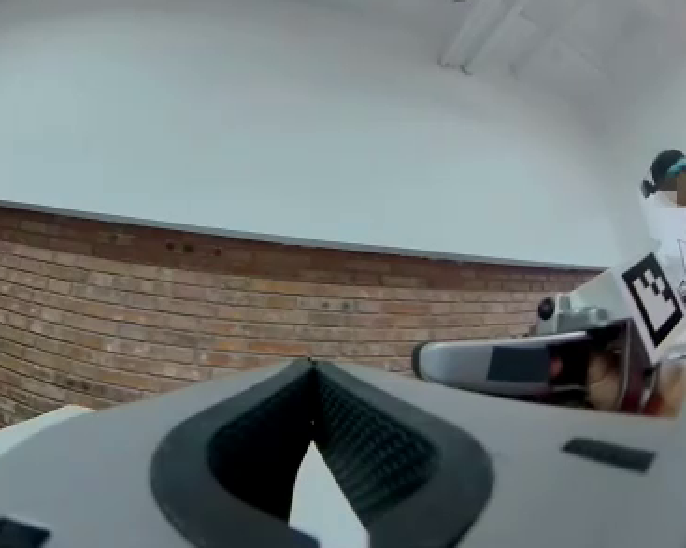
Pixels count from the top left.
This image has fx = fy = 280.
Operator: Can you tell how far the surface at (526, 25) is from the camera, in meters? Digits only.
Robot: 1.511
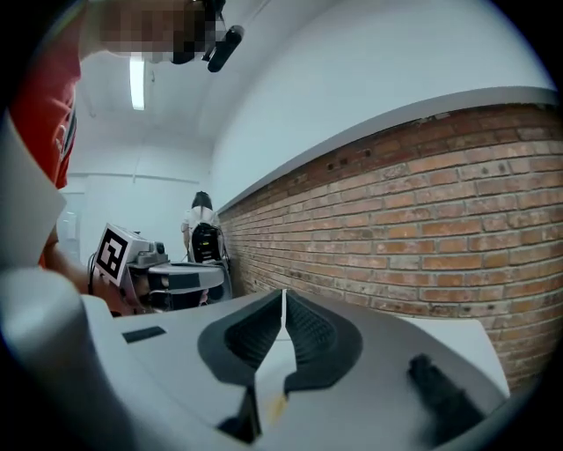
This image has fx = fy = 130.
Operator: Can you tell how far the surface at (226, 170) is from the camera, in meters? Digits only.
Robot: 1.589
